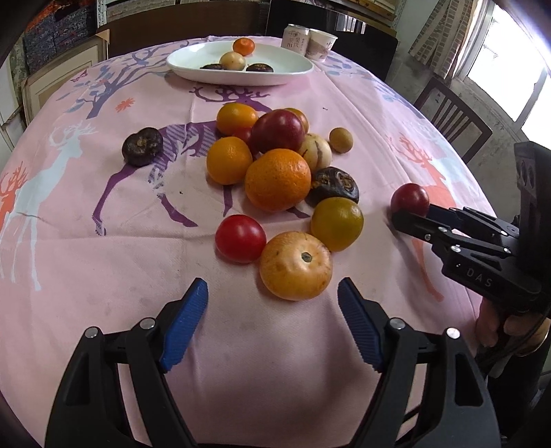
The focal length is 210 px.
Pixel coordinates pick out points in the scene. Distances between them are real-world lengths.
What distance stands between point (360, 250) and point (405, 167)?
161mm

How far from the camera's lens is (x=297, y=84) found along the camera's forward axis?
0.294 m

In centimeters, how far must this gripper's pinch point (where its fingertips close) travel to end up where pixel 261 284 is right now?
0.7

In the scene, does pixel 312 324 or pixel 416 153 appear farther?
pixel 416 153

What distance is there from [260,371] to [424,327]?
0.132 metres

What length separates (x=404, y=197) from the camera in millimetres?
154

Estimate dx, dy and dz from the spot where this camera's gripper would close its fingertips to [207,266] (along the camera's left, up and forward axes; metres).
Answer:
(0.042, 0.009, 0.000)

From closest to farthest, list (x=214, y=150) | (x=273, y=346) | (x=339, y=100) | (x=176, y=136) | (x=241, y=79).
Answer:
1. (x=273, y=346)
2. (x=214, y=150)
3. (x=176, y=136)
4. (x=241, y=79)
5. (x=339, y=100)

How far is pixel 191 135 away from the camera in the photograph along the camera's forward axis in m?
0.190

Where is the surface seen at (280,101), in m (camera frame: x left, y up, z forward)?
(-0.011, 0.168, 0.249)

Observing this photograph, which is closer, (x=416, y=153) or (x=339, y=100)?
(x=416, y=153)

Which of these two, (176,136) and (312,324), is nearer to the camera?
(312,324)

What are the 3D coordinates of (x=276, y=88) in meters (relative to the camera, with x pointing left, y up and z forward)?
(-0.006, 0.210, 0.271)

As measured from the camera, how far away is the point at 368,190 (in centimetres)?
19.3

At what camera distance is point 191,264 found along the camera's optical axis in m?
0.130

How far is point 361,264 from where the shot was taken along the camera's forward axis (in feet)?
0.490

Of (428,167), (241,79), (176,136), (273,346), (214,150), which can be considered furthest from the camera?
(428,167)

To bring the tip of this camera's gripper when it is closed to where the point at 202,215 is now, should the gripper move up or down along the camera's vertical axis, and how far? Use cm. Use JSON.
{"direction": "up", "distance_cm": 4.3}

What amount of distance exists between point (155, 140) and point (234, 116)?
0.075 metres

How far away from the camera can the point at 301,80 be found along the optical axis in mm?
308

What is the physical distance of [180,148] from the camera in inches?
7.11

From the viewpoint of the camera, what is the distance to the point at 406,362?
0.050 m

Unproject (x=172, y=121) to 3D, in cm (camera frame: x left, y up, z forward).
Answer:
(11.2, 11.8, 19.7)

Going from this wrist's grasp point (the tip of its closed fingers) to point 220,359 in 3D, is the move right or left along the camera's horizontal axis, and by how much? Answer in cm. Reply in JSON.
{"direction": "left", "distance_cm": 3.0}

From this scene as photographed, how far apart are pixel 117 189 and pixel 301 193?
153mm

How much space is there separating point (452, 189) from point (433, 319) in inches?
9.07

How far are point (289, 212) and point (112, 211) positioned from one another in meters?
0.145
